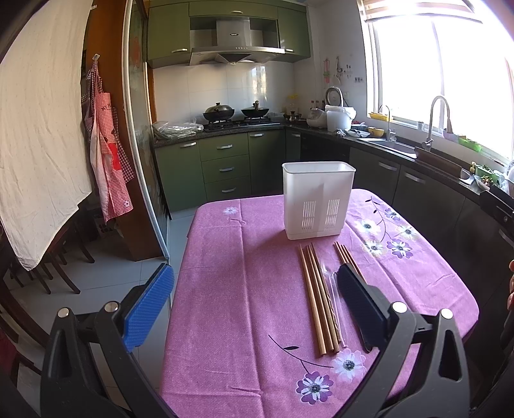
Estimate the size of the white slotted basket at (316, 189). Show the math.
Real size ≈ 16.5 cm
Edge pixels: (318, 161), (321, 236)
Size in the image = √((321 - 318)² + (236 - 161)²) = 75 px
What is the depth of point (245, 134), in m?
1.768
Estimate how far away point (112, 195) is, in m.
0.951
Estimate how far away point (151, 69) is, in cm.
150.5
